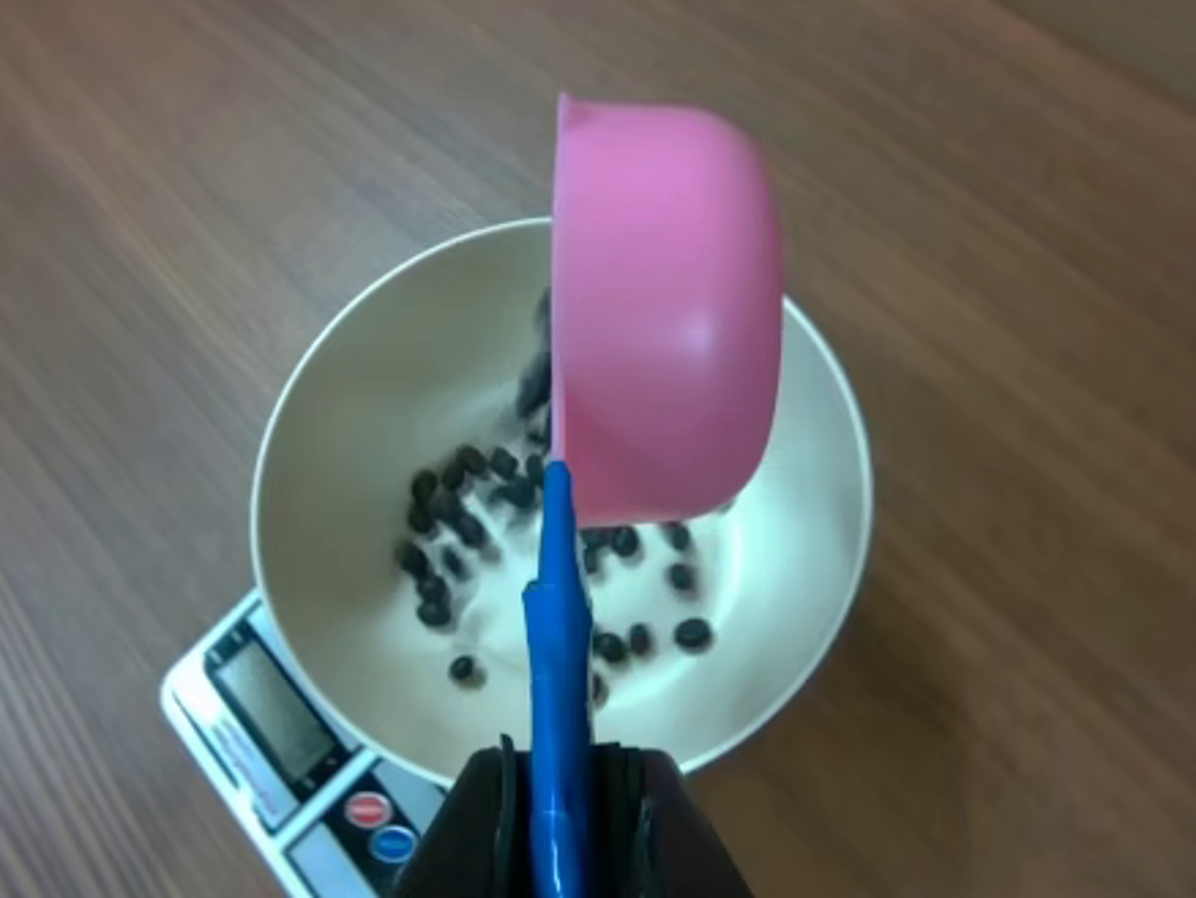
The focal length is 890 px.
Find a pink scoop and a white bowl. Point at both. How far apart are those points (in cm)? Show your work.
Pink scoop: pixel (662, 211), depth ≈ 12.8 cm
White bowl: pixel (402, 380), depth ≈ 29.1 cm
Difference in the image plane ≈ 7.0 cm
Depth difference = 29.1 - 12.8 = 16.3 cm
Distance = √(difference in the image plane² + depth difference²) = √(7.0² + 16.3²) = 17.7 cm
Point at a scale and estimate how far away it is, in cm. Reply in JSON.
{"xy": [334, 812], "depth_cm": 29.5}
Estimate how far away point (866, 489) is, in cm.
22.7
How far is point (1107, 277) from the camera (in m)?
0.354
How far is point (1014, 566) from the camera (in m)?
0.317
